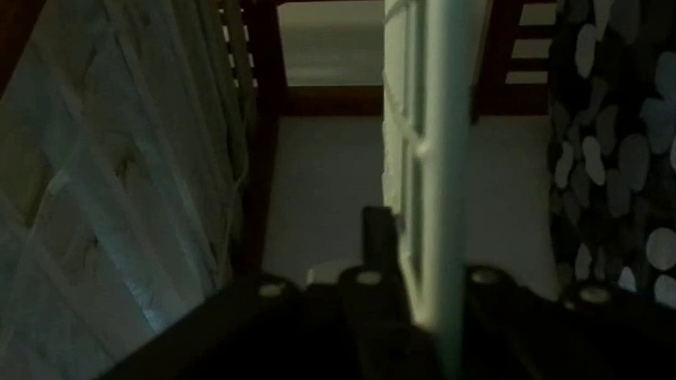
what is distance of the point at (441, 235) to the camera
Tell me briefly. 10.5 cm.
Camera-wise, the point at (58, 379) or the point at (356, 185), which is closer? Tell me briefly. Going with the point at (58, 379).
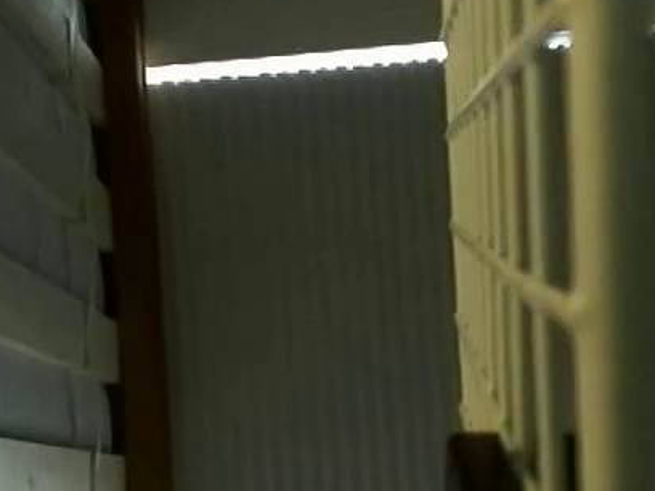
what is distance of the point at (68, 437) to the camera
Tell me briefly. 114.1 cm.
